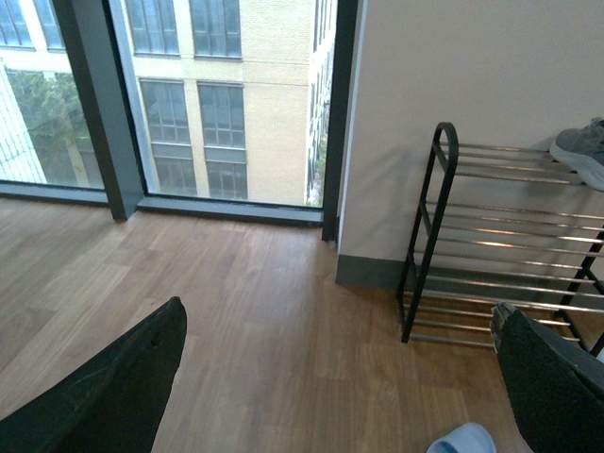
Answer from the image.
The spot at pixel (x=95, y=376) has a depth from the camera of 7.0cm.
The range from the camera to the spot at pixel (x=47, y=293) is 107.3cm.
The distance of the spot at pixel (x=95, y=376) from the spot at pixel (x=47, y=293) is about 122.8cm.
